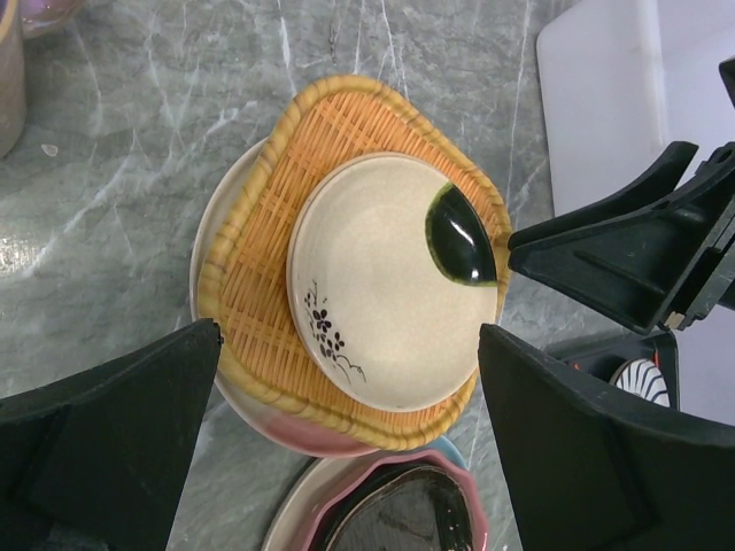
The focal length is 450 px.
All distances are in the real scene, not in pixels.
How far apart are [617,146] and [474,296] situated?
23.3 cm

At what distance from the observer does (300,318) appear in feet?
0.756

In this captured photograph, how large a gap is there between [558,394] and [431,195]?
22.2 centimetres

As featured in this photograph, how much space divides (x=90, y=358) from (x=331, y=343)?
0.130 metres

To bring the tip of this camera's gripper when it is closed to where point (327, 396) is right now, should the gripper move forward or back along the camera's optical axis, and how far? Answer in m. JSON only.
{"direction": "forward", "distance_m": 0.100}

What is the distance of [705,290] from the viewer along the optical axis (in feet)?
0.727

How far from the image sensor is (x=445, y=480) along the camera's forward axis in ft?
1.109

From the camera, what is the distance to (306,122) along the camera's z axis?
24.6 centimetres

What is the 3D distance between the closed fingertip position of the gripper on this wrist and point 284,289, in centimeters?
10.4

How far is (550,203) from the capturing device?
50.0cm

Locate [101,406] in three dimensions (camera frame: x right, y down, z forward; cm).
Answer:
(-4.9, 2.4, 8.3)

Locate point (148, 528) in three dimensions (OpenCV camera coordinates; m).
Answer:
(-0.050, 0.058, 0.102)

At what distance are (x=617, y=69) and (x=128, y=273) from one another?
43.3 centimetres

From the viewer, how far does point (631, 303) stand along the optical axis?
0.787 ft

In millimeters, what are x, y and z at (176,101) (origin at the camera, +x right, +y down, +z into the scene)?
(-114, -106, 267)

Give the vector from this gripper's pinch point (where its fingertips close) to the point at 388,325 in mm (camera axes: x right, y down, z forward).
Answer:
(20, 11, 128)

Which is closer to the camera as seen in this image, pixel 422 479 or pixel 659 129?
pixel 422 479

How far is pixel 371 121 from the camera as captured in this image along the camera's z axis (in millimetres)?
276

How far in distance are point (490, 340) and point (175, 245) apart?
204 mm

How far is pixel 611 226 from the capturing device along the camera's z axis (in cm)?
23.6

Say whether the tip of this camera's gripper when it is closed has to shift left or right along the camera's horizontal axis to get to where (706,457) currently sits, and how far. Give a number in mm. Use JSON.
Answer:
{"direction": "right", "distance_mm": 44}

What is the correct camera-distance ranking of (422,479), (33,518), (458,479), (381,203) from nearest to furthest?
(33,518)
(381,203)
(422,479)
(458,479)

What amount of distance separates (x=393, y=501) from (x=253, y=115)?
281 millimetres

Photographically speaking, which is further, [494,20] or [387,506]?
[494,20]

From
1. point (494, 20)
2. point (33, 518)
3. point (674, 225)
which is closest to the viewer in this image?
point (33, 518)

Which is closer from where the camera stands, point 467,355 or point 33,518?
point 33,518

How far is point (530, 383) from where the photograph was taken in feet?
0.336
